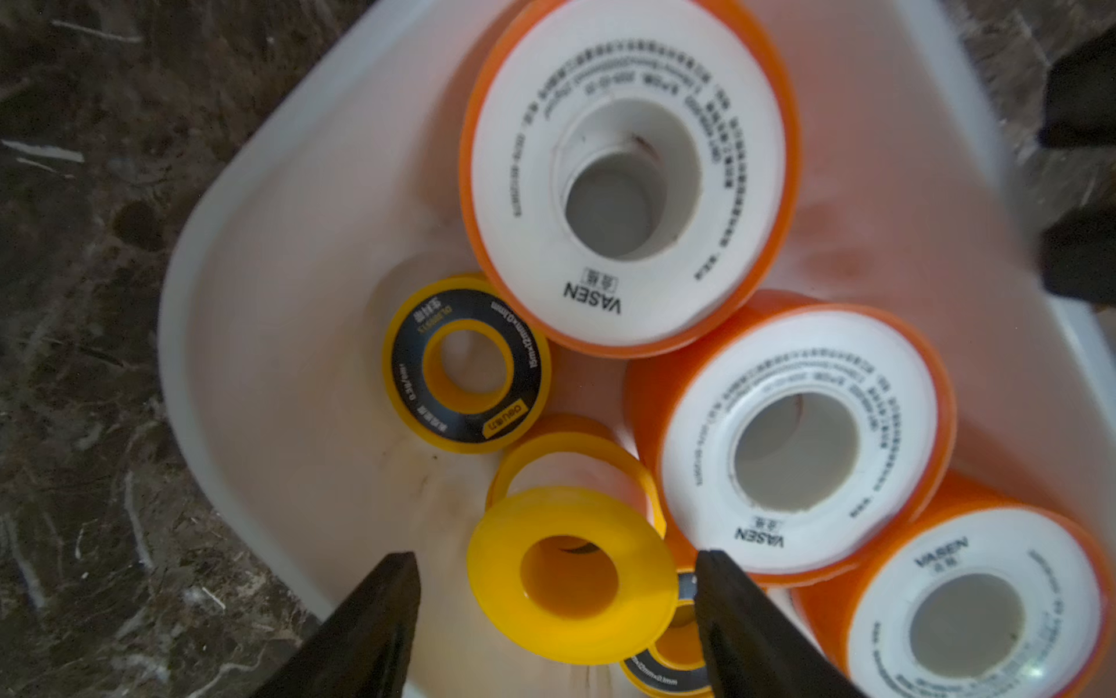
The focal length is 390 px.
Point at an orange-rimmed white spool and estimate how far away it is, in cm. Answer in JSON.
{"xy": [629, 136], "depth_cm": 9.1}
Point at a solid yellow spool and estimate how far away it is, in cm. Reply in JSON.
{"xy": [583, 609], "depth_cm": 11.2}
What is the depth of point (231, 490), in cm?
8.3
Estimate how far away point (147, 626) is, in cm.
16.9
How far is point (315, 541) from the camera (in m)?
0.090
